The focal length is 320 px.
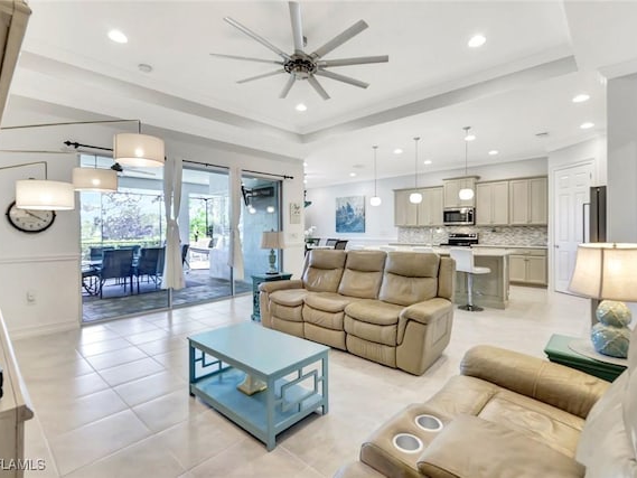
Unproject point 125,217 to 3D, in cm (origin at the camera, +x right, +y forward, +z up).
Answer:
(-295, 500, 33)

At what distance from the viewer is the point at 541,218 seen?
21.5 ft

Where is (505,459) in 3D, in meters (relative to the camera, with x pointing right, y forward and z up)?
(0.53, 0.89, -0.62)

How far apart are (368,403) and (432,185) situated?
7074 millimetres

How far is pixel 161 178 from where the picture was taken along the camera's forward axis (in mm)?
5091

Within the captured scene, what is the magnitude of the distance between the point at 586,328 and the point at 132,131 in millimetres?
6560

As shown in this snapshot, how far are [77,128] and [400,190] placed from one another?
23.6 ft

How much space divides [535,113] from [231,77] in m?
4.02

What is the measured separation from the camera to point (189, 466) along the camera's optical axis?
1770mm

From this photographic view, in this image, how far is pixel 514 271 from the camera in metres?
6.89

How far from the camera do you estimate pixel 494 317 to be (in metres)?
4.51

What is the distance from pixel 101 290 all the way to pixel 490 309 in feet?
20.3

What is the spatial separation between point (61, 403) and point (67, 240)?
2.54 meters

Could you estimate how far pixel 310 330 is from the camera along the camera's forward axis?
3530mm

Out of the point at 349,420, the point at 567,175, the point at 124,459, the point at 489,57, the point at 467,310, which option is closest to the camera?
the point at 124,459

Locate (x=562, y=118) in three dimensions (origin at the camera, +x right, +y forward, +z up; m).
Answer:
(3.49, 4.50, 1.73)

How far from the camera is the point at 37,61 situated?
317cm

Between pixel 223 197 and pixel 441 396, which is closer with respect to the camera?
pixel 441 396

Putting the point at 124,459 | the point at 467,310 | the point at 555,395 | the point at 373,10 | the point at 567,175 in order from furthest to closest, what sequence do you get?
1. the point at 567,175
2. the point at 467,310
3. the point at 373,10
4. the point at 124,459
5. the point at 555,395

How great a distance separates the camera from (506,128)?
4951mm

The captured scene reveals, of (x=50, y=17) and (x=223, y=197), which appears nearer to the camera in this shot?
(x=50, y=17)

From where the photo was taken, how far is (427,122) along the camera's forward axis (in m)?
4.57

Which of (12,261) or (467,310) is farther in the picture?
(467,310)
